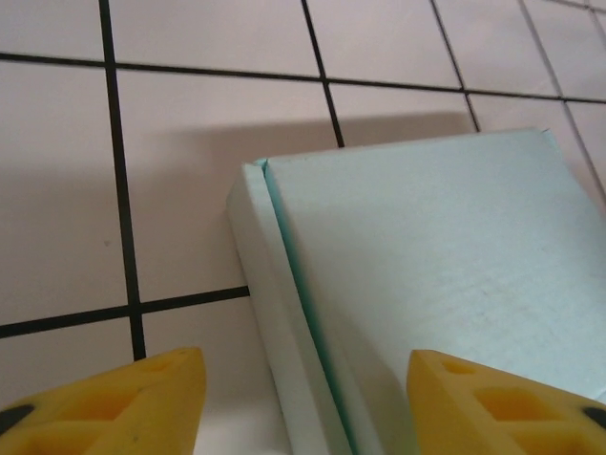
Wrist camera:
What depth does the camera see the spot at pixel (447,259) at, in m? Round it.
About 0.13 metres.

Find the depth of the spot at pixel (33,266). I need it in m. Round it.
Roughly 0.12 metres.

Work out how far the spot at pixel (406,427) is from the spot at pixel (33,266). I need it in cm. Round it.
~12 centimetres

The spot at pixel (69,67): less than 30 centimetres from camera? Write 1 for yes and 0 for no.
1

